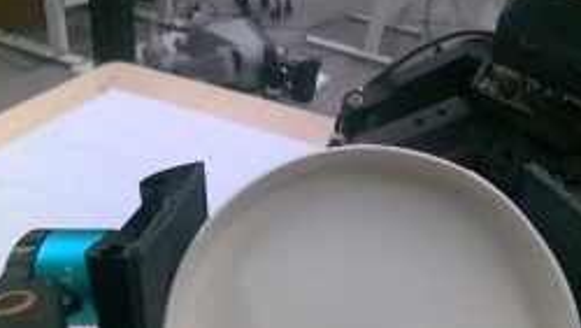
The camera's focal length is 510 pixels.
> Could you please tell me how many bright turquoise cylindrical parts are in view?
There is one bright turquoise cylindrical part.
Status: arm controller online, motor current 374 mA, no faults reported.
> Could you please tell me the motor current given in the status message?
374 mA
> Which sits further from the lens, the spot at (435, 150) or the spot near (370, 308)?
The spot at (435, 150).
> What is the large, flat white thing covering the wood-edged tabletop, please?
A white sheet, perhaps paper
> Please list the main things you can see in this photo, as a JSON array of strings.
["round off-white dish", "black gripper jaws", "turquoise metal part", "table with a light wooden edge", "white sheet", "black robotic hardware", "grey machine in the background", "white furniture legs"]
